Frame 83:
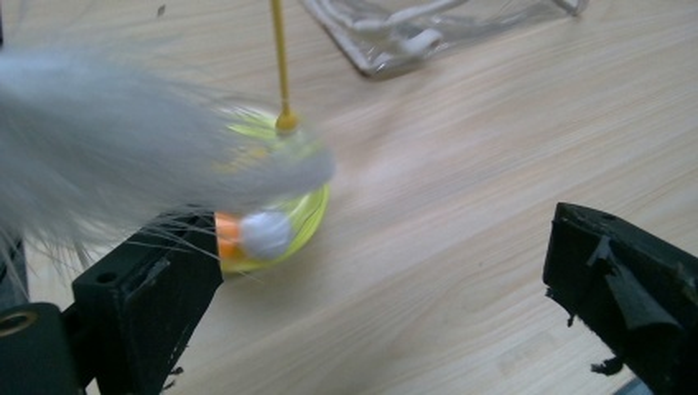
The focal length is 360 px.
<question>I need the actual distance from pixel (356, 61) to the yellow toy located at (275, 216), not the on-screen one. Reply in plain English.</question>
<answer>The real-world distance between pixel (356, 61) and the yellow toy located at (275, 216) is approximately 16.8 cm.</answer>
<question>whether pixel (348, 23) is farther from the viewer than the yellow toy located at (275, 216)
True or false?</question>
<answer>True</answer>
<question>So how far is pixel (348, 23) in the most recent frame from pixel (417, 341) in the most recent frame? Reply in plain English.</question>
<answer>From pixel (348, 23) in the most recent frame to pixel (417, 341) in the most recent frame it is 25.7 cm.</answer>
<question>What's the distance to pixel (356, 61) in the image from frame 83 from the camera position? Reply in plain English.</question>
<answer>Looking through the camera, pixel (356, 61) in the image from frame 83 is about 28.4 cm away.</answer>
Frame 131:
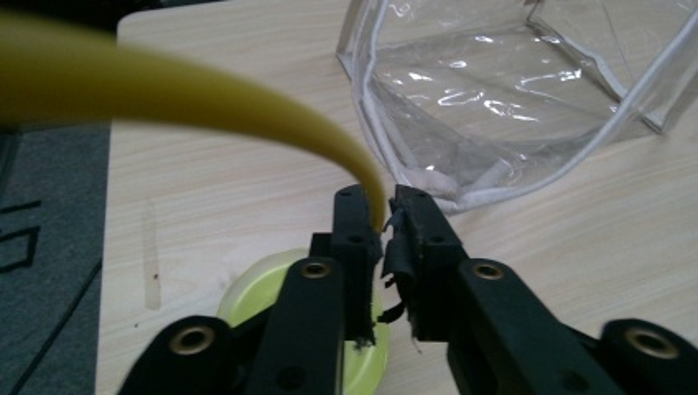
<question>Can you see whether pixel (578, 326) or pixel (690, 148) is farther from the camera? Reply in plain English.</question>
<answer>Of pixel (578, 326) and pixel (690, 148), the camera is farther from pixel (690, 148).</answer>
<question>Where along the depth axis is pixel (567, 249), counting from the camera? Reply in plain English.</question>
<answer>The depth of pixel (567, 249) is 26.1 cm.</answer>
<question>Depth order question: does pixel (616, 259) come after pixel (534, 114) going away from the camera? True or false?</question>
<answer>False</answer>
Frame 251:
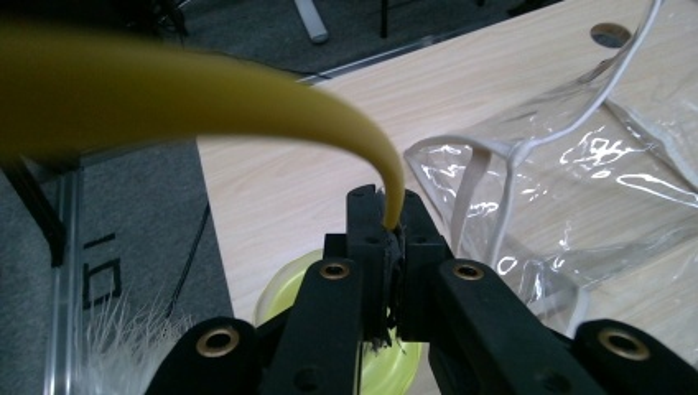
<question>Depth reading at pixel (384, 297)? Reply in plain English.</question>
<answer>The camera's distance to pixel (384, 297) comes out to 8.6 cm.</answer>
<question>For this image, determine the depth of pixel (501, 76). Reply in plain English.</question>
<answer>Pixel (501, 76) appears at a camera distance of 45.1 cm.</answer>
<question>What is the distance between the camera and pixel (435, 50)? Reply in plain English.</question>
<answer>By my estimate, pixel (435, 50) is 48.1 cm from the camera.</answer>
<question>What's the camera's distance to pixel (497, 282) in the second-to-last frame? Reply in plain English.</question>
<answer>In camera coordinates, pixel (497, 282) in the second-to-last frame has a depth of 6.8 cm.</answer>
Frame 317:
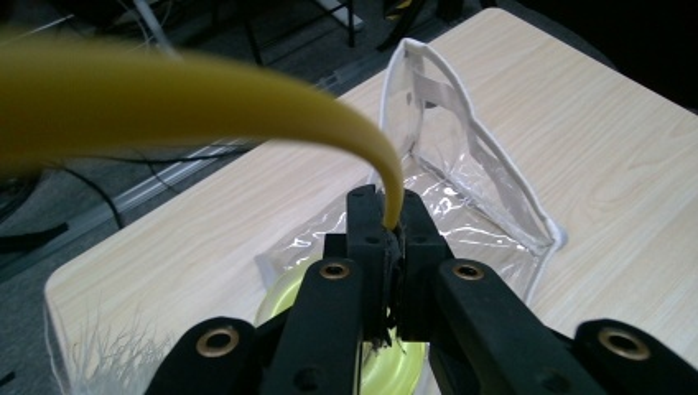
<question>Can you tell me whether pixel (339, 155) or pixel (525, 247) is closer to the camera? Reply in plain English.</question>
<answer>Weighing pixel (339, 155) against pixel (525, 247) for camera distance, the nearer is pixel (525, 247).</answer>
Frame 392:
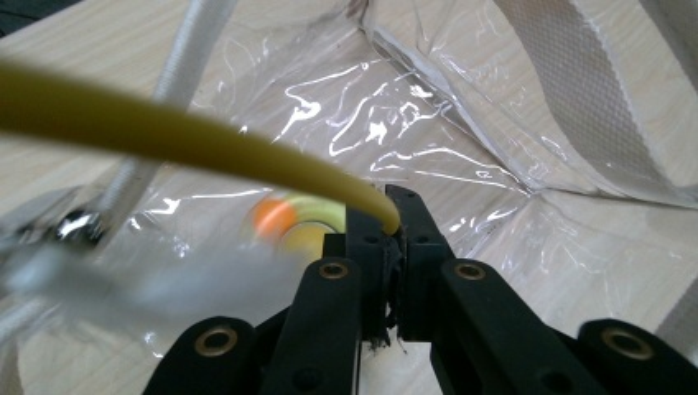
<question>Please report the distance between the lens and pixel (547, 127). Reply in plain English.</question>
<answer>The camera's distance to pixel (547, 127) comes out to 28.5 cm.</answer>
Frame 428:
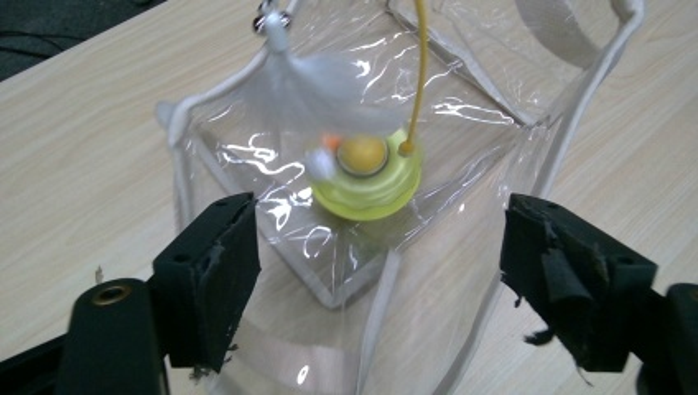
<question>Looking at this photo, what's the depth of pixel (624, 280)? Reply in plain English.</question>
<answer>From the lens, pixel (624, 280) is about 6.5 cm away.</answer>
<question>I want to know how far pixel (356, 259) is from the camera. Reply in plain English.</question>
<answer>From the viewpoint of this photo, pixel (356, 259) is 27.9 cm away.</answer>
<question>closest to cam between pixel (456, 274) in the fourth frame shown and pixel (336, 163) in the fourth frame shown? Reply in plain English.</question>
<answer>Looking at pixel (456, 274) in the fourth frame shown and pixel (336, 163) in the fourth frame shown, what sits nearer the lens is pixel (456, 274) in the fourth frame shown.</answer>
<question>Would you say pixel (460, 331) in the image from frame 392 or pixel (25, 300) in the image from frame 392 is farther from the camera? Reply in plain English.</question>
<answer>Of the pair pixel (460, 331) in the image from frame 392 and pixel (25, 300) in the image from frame 392, the one farther out is pixel (25, 300) in the image from frame 392.</answer>
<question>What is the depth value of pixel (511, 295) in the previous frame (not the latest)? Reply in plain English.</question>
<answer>The camera sees pixel (511, 295) in the previous frame (not the latest) at a depth of 6.6 cm.</answer>
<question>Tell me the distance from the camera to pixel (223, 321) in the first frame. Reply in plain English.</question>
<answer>Along the camera's viewing axis, pixel (223, 321) in the first frame is 18.7 cm out.</answer>
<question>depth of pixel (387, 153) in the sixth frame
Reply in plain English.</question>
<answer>Pixel (387, 153) in the sixth frame has a depth from the camera of 25.5 cm.</answer>
